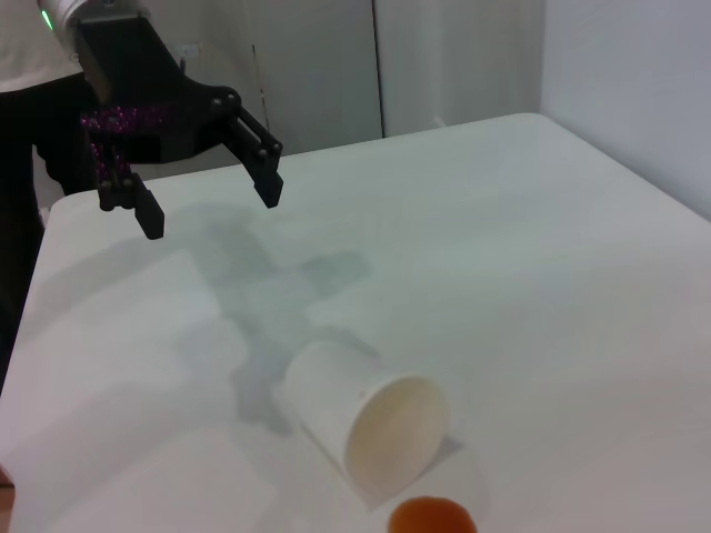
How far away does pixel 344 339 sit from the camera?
0.517m

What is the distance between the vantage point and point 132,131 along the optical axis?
37.2cm

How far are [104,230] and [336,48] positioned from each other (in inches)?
45.59

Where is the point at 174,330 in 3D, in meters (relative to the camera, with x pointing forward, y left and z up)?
(0.538, 0.150, -0.050)

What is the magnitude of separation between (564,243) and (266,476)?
1.136ft

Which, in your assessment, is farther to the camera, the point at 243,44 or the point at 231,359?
the point at 243,44

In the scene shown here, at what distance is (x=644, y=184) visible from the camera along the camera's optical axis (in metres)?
0.694

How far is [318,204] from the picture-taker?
0.699 meters

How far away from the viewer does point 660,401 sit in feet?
1.466

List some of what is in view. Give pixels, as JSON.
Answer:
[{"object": "cup", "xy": [367, 428]}]

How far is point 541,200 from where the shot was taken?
2.229ft

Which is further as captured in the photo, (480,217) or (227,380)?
(480,217)

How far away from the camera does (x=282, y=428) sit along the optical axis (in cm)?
44.5

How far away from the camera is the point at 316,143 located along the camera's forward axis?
71.77 inches

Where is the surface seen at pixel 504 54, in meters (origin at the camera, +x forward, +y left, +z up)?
(0.981, -0.205, 0.309)

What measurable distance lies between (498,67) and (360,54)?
2.550 feet

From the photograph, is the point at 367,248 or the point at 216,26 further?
the point at 216,26

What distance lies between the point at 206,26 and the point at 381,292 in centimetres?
124.4
